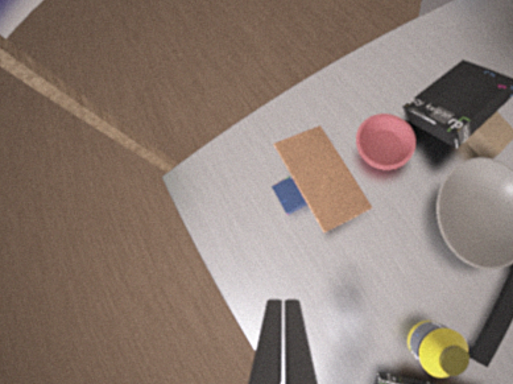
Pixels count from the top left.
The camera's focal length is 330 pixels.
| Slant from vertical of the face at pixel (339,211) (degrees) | 73 |
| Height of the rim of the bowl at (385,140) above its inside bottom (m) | 0.02 |
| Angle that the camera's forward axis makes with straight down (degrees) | 22 |
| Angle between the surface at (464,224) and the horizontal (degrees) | 1 |
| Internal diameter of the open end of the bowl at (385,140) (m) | 0.08 |
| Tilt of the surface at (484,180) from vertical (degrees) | 47 |
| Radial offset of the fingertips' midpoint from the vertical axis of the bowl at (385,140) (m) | 0.21 |
